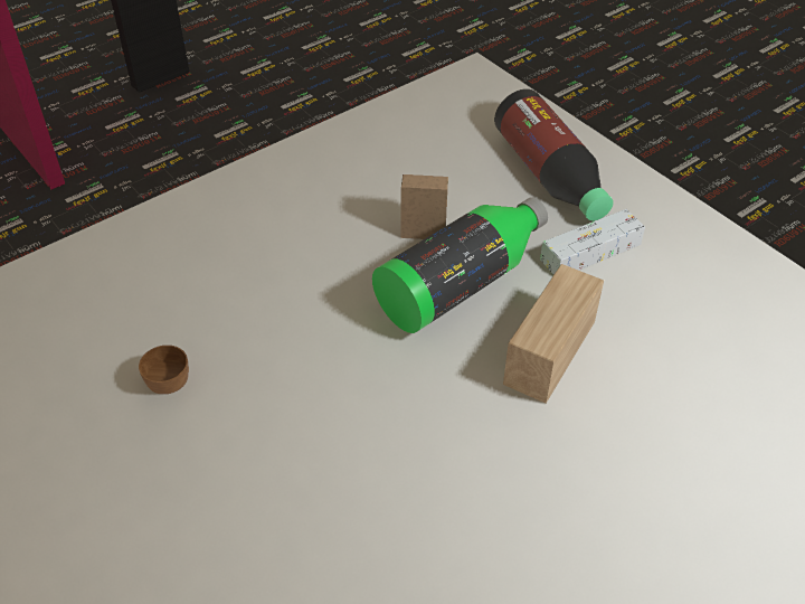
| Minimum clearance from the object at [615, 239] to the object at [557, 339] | 3.5 centimetres |
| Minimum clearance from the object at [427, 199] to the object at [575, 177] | 10.7 centimetres |
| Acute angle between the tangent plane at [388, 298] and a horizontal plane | 90 deg |
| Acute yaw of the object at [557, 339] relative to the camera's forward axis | 30 deg |
